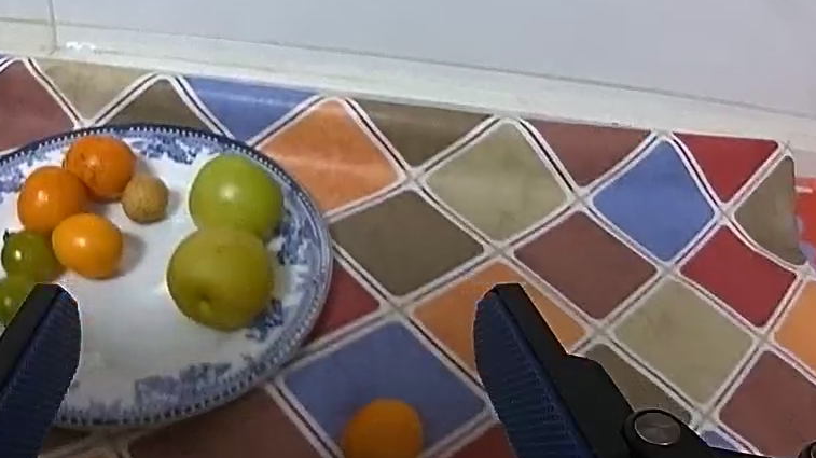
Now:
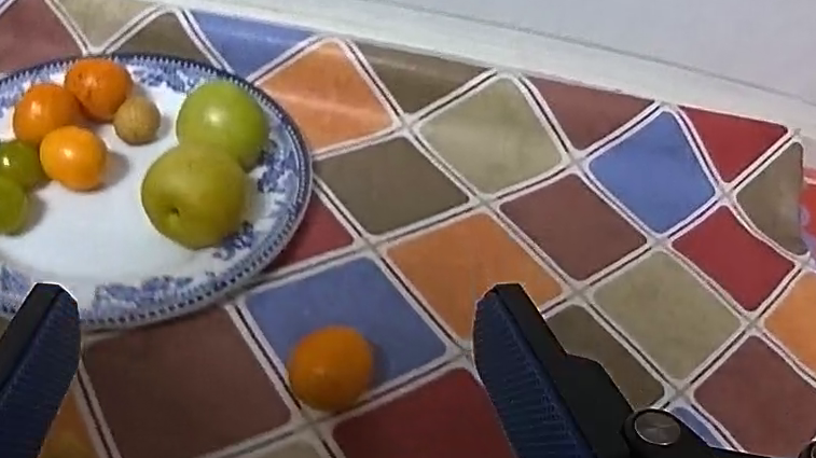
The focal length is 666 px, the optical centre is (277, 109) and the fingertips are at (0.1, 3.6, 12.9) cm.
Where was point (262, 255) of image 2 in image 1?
[295, 332]
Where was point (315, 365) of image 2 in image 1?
[366, 440]
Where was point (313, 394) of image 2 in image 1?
out of view
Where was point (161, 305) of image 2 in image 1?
[204, 395]
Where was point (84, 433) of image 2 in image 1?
out of view
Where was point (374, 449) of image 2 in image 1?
out of view
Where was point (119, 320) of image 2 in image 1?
[164, 415]
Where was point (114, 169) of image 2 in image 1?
[130, 253]
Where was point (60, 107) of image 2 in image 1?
[68, 193]
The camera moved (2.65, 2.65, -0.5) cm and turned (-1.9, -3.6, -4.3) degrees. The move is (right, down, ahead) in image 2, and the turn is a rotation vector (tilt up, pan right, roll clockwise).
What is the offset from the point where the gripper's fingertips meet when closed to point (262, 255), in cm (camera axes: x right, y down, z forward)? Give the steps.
Match in image 1: (295, 332)
Lens distortion: small
Without the rotation = (295, 332) rotated by (1.9, 3.6, 4.3) degrees = (321, 311)
Disparity in x = 321 − 262 = 59 px
Pixels from centre = 321 − 277 = 44 px
Depth = (focal length × move right − pixels from centre × move ahead) / disparity = (666 × 2.65 − 44 × (-0.5)) / 59 = (1764.9 − (-22)) / 59 = 1786.9 / 59 = 30.3 cm
Right of the camera ≈ -0.7 cm
Down from the camera ≈ 6.8 cm
From the fingertips = (right, down, depth) − fingertips = (-0.7, 6.8, 30.3) − (0.1, 3.6, 12.9) = (-0.8, 3.2, 17.4) cm
Would the fingertips close on that exact spot? no
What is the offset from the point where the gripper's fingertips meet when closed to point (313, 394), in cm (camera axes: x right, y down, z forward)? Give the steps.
Match in image 1: out of view, so can't triangulate
Estimated depth ≈ 23.6 cm
Right of the camera ≈ 1.3 cm
Down from the camera ≈ 10.8 cm
From the fingertips = (right, down, depth) − fingertips = (1.3, 10.8, 23.6) − (0.1, 3.6, 12.9) = (1.2, 7.2, 10.7) cm
Would the fingertips close on that exact spot? no
